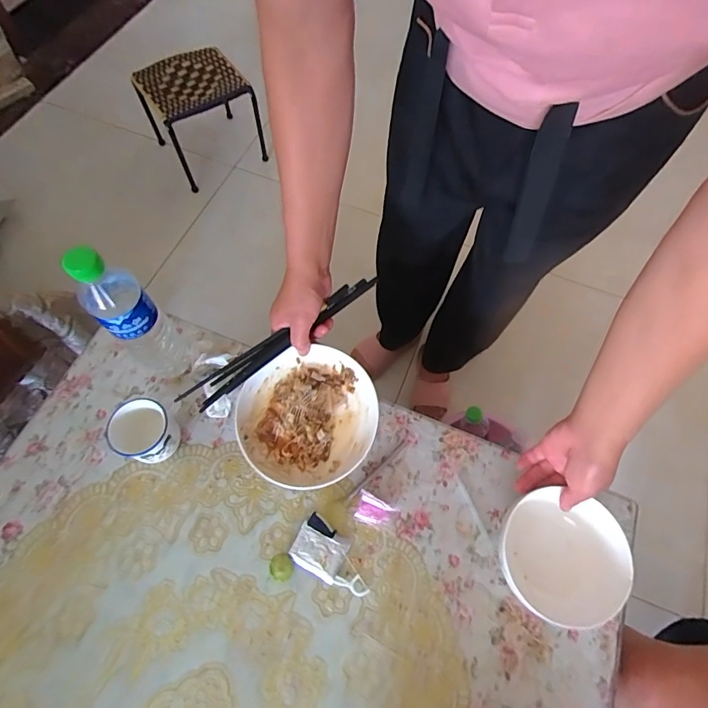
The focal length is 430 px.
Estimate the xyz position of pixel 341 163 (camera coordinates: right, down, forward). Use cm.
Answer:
(-1.4, -20.3, 45.7)

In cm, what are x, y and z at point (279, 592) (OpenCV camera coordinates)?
(-8.9, 28.6, 51.3)

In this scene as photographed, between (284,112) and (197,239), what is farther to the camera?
(197,239)

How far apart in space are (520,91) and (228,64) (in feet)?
4.387

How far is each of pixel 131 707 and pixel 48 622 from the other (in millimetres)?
137

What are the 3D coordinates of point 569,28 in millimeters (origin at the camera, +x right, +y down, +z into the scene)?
(116, -175, 230)

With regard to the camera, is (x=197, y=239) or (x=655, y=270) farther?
(x=197, y=239)

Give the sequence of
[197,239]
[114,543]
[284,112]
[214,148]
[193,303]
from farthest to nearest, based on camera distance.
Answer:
[214,148] → [197,239] → [193,303] → [114,543] → [284,112]

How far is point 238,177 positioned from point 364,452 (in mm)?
1341

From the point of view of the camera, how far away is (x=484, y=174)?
58.2 cm

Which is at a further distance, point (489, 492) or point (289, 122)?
point (489, 492)

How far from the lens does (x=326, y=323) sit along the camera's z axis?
1.797 feet

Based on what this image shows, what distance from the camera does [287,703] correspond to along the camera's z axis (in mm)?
468

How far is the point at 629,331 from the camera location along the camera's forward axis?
0.378 meters

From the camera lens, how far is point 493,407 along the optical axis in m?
1.016

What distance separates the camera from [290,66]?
14.63 inches

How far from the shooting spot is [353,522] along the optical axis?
55.5cm

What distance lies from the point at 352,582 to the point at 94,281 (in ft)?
1.441

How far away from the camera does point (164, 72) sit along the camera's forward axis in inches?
53.21

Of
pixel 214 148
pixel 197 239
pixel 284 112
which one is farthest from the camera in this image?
pixel 214 148

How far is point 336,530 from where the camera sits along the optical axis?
1.755 feet

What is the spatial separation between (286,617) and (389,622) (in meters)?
0.122

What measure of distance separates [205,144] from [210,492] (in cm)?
148.3
